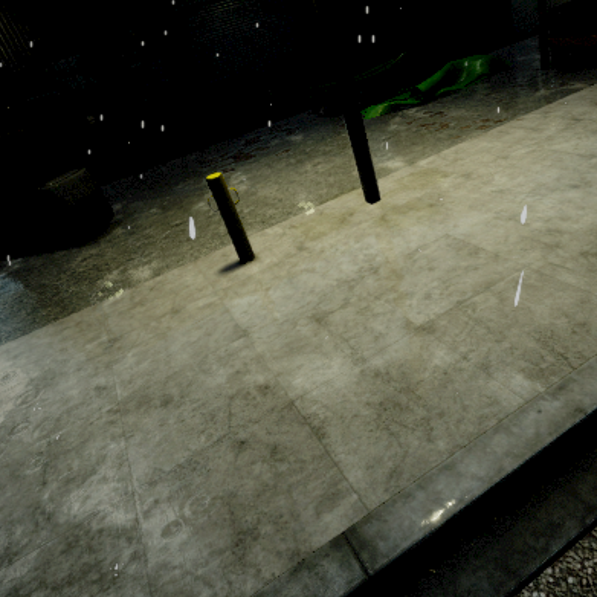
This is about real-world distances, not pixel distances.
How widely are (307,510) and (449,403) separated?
1.22m

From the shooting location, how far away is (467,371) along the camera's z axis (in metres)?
3.65

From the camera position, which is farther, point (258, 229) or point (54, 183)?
point (54, 183)

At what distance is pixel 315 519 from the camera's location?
120 inches

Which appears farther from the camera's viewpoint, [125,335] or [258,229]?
[258,229]

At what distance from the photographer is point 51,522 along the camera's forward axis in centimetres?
379

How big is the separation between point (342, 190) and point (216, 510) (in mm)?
6101

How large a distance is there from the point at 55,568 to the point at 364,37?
21.0 metres

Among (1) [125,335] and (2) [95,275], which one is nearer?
(1) [125,335]

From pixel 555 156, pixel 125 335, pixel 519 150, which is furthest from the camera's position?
pixel 519 150

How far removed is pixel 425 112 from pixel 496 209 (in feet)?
21.4

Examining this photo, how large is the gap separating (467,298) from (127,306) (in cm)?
431

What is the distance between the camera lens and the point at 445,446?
3.16m

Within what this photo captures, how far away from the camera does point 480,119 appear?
9.52m

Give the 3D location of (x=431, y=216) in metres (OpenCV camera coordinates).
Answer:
(1.73, -1.07, 6.12)

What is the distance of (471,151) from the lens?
7.68 meters

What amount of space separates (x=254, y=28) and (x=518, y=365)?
66.8 feet

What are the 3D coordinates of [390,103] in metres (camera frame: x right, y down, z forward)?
(2.36, -4.97, 12.08)

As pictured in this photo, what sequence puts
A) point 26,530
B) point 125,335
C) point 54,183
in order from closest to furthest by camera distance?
1. point 26,530
2. point 125,335
3. point 54,183

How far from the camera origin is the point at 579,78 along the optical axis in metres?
10.0

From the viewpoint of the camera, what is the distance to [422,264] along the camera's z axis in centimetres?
518

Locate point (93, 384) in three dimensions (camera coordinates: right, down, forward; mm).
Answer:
(-2014, 850, 5219)

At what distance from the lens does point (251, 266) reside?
6465mm
